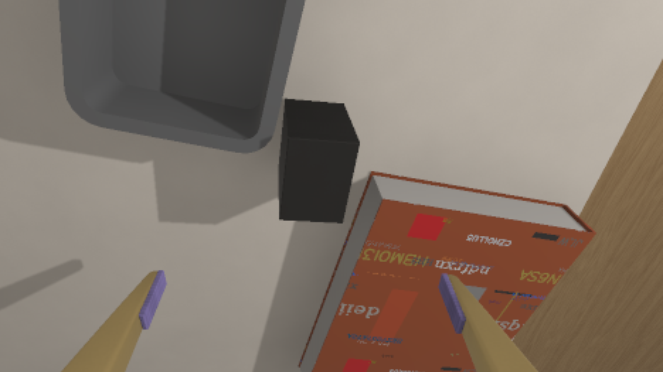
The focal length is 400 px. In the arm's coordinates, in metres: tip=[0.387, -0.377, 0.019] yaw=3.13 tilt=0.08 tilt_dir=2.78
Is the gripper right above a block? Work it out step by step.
Block: at (316, 161)
Spot straight below the gripper: (294, 183)
Offset right in the image ≈ 0.010 m
Offset up in the image ≈ 0.011 m
Image right, in the arm's axes = (cos(yaw), sin(yaw)) = (cos(3.13), sin(3.13)) = (-1.000, 0.012)
Image up, in the arm's axes = (-sin(yaw), cos(yaw)) = (-0.012, -1.000)
Move = offset right × image right + offset up × image up = 0.010 × (-1.000, 0.012) + 0.011 × (-0.012, -1.000) = (-0.010, -0.011) m
New position = tip + move = (0.387, -0.377) + (-0.010, -0.011) = (0.377, -0.388) m
Length of the move = √((-0.010)² + (-0.011)²) = 0.015 m
Lined up (within 0.02 m)? 0.015 < 0.02, so yes
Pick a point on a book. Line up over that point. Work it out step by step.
Book: at (398, 301)
Spot straight below the gripper: (294, 183)
Offset right in the image ≈ 0.066 m
Offset up in the image ≈ -0.102 m
Image right, in the arm's axes = (cos(yaw), sin(yaw)) = (cos(3.13), sin(3.13)) = (-1.000, 0.012)
Image up, in the arm's axes = (-sin(yaw), cos(yaw)) = (-0.012, -1.000)
Move = offset right × image right + offset up × image up = 0.066 × (-1.000, 0.012) + (-0.102) × (-0.012, -1.000) = (-0.065, 0.103) m
New position = tip + move = (0.387, -0.377) + (-0.065, 0.103) = (0.322, -0.274) m
Length of the move = √((-0.065)² + 0.103²) = 0.122 m
Lined up before moving (within 0.02 m)? 0.122 ≥ 0.02, so no
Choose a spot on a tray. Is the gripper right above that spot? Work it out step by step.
Tray: at (183, 19)
Spot straight below the gripper: (294, 183)
Offset right in the image ≈ -0.048 m
Offset up in the image ≈ 0.062 m
Image right, in the arm's axes = (cos(yaw), sin(yaw)) = (cos(3.13), sin(3.13)) = (-1.000, 0.012)
Image up, in the arm's axes = (-sin(yaw), cos(yaw)) = (-0.012, -1.000)
Move = offset right × image right + offset up × image up = -0.048 × (-1.000, 0.012) + 0.062 × (-0.012, -1.000) = (0.047, -0.063) m
New position = tip + move = (0.387, -0.377) + (0.047, -0.063) = (0.434, -0.440) m
Length of the move = √(0.047² + (-0.063)²) = 0.079 m
Lined up (within 0.02 m)? 0.079 ≥ 0.02, so no
